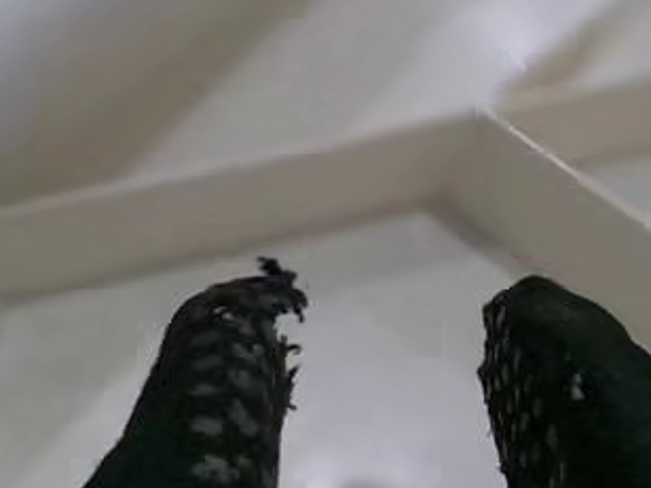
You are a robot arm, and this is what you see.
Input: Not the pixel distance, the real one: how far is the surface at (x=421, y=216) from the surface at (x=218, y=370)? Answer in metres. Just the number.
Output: 0.131
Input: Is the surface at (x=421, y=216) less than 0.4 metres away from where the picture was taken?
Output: Yes
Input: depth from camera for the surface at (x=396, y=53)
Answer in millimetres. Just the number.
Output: 199
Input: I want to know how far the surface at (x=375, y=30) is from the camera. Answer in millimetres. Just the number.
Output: 202
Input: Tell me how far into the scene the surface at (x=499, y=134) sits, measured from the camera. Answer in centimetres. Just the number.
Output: 17.3
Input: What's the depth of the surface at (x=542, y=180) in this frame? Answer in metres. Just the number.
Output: 0.173
